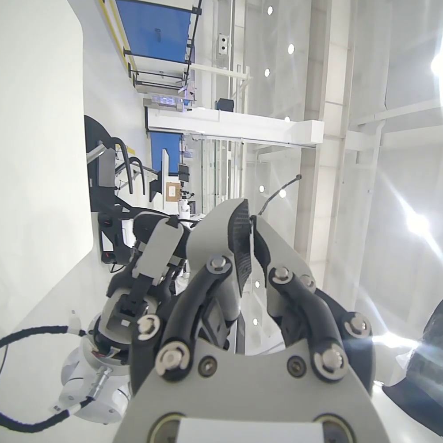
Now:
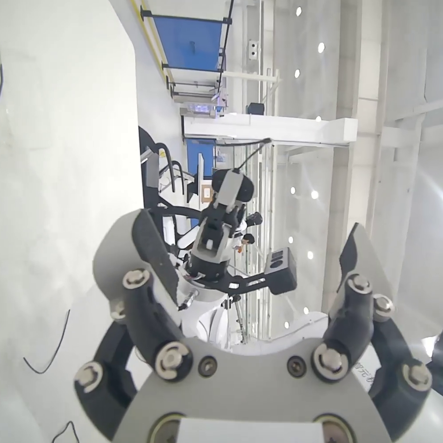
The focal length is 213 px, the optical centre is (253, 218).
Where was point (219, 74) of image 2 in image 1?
[187, 65]
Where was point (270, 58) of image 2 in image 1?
[240, 54]
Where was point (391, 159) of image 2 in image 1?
[354, 161]
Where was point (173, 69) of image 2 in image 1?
[137, 56]
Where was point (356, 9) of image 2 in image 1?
[326, 13]
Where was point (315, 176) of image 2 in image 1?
[283, 175]
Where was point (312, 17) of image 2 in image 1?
[283, 17]
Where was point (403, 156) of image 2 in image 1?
[365, 159]
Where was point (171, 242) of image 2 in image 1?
[131, 244]
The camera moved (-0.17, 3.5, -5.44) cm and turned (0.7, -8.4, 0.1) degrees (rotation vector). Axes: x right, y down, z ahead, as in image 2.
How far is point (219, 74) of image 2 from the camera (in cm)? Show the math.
In image 1: (187, 65)
Lens distortion: too large to triangulate
Estimated depth ≈ 378.6 cm
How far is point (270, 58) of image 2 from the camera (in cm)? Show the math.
In image 1: (240, 54)
Lens distortion: too large to triangulate
Estimated depth ≈ 498.6 cm
